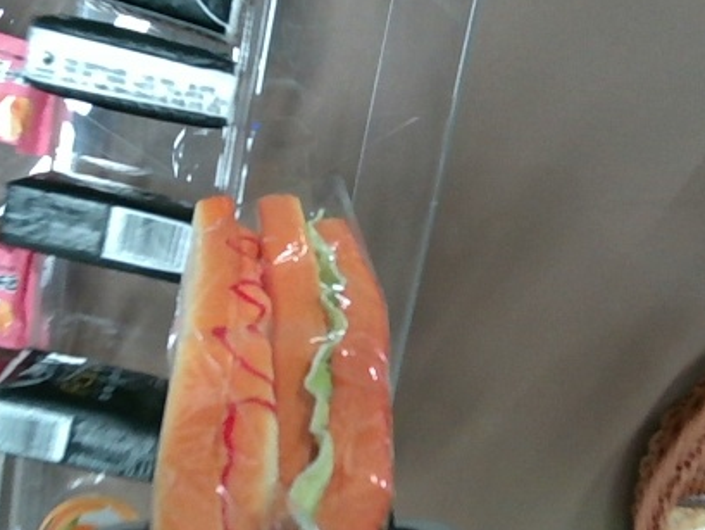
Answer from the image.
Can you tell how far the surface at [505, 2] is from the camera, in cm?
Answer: About 38.6 centimeters
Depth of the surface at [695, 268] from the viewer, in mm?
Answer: About 443 millimeters
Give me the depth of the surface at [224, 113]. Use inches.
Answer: About 9.5 inches
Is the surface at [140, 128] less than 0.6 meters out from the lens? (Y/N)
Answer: Y
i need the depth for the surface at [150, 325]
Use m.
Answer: About 0.399 meters
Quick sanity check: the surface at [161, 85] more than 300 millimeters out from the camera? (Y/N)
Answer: N
